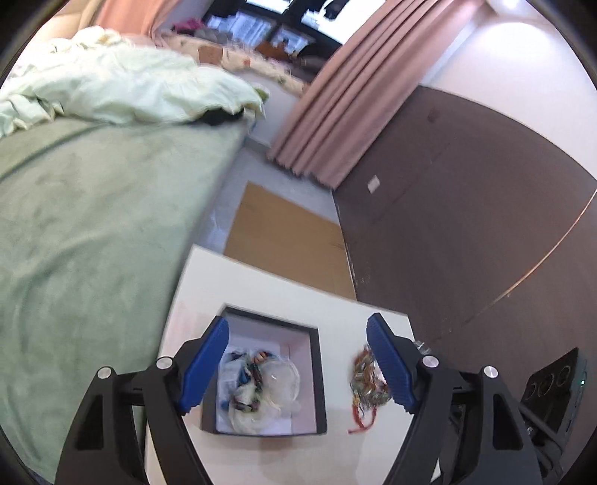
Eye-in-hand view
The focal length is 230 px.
Q1. Give me the depth of the spot at pixel <390, 349>.
A1. approximately 8.3 cm

Q2. Verify: the spot at pixel <301, 271> has smaller depth from the camera than the spot at pixel <399, 309>.
A2. no

Q3. How much farther than the spot at pixel <445, 150> is the spot at pixel <365, 179> from the camera?
A3. approximately 59.0 cm

Q4. What's the camera depth reading for the spot at pixel <440, 214>?
A4. approximately 84.1 cm

Q5. Depth to the spot at pixel <447, 277>, please.
A5. approximately 72.8 cm

Q6. What's the as-the-crow-flies distance from the spot at pixel <390, 349> to the spot at pixel <447, 277>?
A6. approximately 83.0 cm

Q7. What is the distance between the spot at pixel <301, 271> and the spot at pixel <399, 309>, measured point to point?
A7. approximately 47.4 cm

